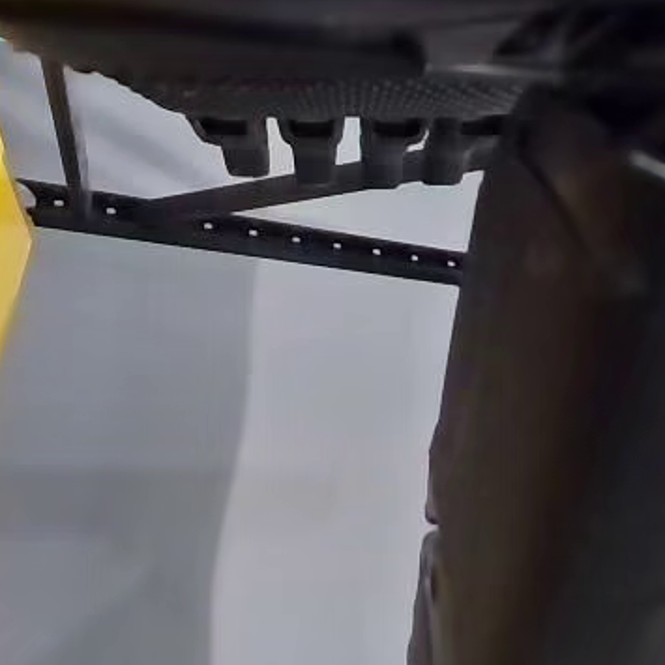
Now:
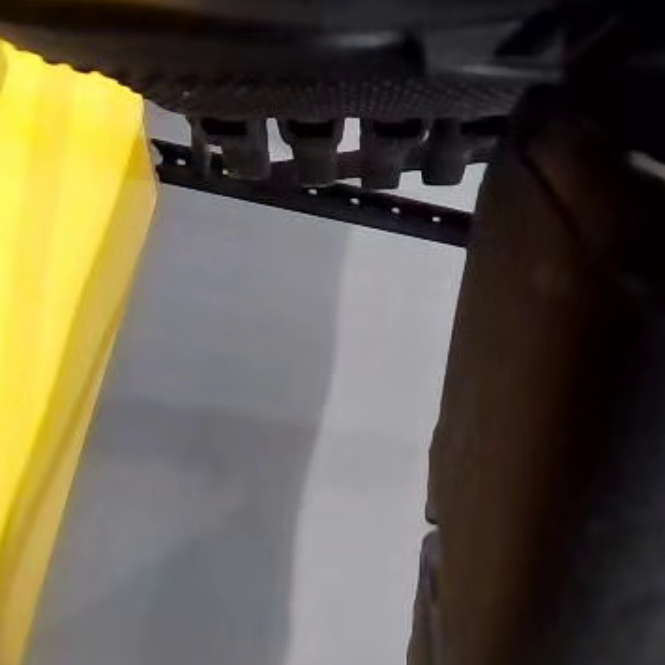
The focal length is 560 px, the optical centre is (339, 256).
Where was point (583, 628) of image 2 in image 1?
on the gripper
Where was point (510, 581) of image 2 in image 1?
on the gripper
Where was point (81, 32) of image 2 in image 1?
on the gripper
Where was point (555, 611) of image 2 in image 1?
on the gripper
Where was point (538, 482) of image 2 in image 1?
on the gripper
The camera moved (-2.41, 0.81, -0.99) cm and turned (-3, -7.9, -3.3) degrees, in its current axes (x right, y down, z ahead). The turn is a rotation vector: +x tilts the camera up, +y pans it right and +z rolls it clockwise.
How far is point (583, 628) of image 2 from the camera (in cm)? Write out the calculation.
Match in image 1: it moves with the camera, so can't triangulate
Depth by eye ≈ 5.2 cm
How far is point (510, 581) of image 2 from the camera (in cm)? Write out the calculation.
Match in image 1: it moves with the camera, so can't triangulate
Depth by eye ≈ 5.7 cm
